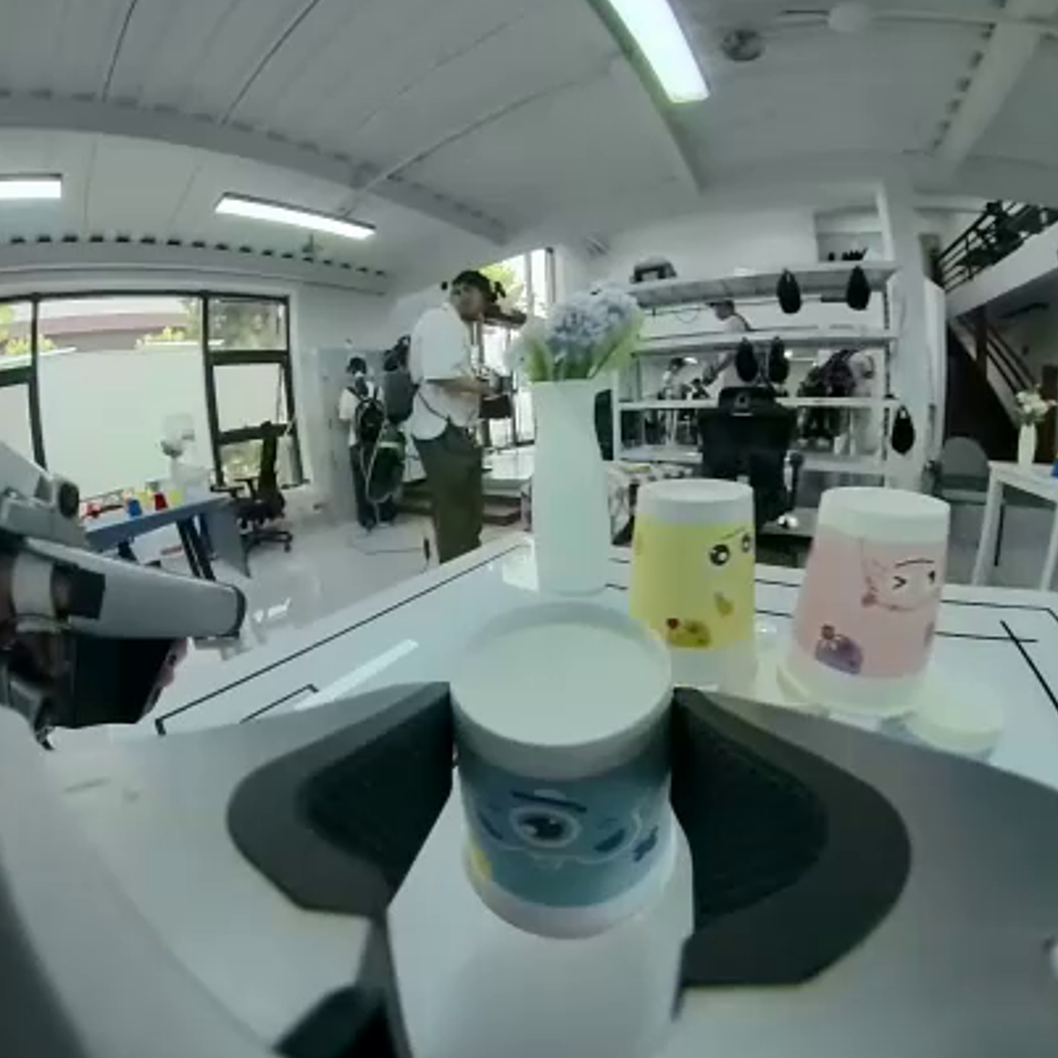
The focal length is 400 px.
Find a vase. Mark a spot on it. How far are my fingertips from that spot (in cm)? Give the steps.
Where the fingertips would meet: at (542, 683), depth ≈ 10.7 cm
Vase: at (569, 482), depth ≈ 43.2 cm
Forward = object depth − fingertip depth = 43.2 − 10.7 = 32.5 cm
Right of the fingertips ≈ 1.0 cm
Down from the fingertips ≈ -6.8 cm
Distance = √(forward² + right² + down²) = √(32.5² + 1.0² + (-6.8)²) = 33.2 cm
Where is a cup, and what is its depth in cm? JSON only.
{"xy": [690, 548], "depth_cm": 16.2}
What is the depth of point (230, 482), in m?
3.376
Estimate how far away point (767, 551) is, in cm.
244.9
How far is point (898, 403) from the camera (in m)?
1.976
